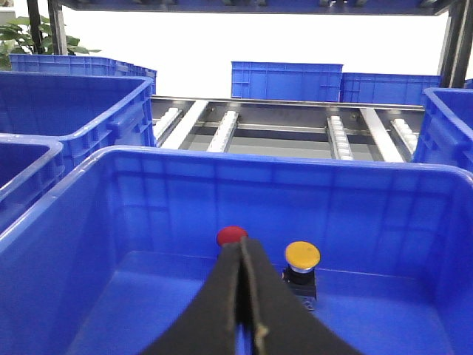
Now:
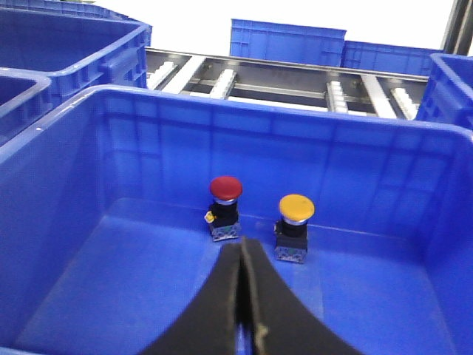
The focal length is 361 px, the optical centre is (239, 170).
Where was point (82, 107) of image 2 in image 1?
[92, 171]
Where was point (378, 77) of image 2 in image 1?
[376, 109]
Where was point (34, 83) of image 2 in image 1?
[47, 148]
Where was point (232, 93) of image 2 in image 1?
[235, 133]
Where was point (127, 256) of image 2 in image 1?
[139, 311]
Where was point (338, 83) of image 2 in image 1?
[338, 117]
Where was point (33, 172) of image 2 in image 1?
[48, 239]
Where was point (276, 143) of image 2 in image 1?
[278, 191]
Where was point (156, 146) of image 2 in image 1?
[163, 200]
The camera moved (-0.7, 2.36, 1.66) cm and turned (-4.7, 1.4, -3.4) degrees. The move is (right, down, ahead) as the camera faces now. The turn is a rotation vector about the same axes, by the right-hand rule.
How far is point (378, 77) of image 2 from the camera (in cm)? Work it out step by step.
Match in image 1: (376, 109)
Lens distortion: small
Without the rotation = (376, 109) rotated by (4.7, -1.4, 3.4) degrees = (372, 87)
Shift in y = 87 - 77 = 10 px
Pixels from centre = 87 - 170 = -83 px
Depth = (focal length × move down - pixels from centre × move ahead) / shift = (361 × 2.36 - (-83) × 1.66) / 10 = (851.96 - (-137.78)) / 10 = 989.74 / 10 = 99.0 cm
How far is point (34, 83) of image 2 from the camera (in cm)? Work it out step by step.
Match in image 1: (47, 148)
Lens distortion: small
Without the rotation = (47, 148) rotated by (4.7, -1.4, 3.4) degrees = (36, 106)
Shift in y = 106 - 83 = 23 px
Pixels from centre = 106 - 170 = -64 px
Depth = (focal length × move down - pixels from centre × move ahead) / shift = (361 × 2.36 - (-64) × 1.66) / 23 = (851.96 - (-106.24)) / 23 = 958.2 / 23 = 41.7 cm
